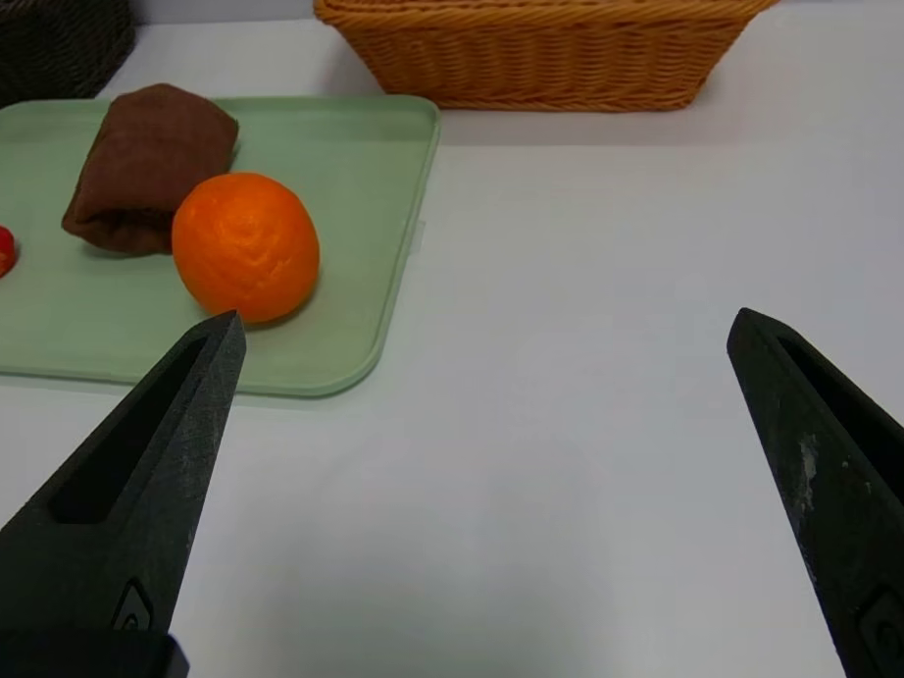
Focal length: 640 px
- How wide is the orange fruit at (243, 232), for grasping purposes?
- ~7.1cm
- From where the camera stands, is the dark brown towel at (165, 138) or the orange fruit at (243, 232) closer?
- The orange fruit
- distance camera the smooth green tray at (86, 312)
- ~37.4cm
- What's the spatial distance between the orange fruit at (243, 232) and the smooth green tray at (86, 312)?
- ~13.7cm
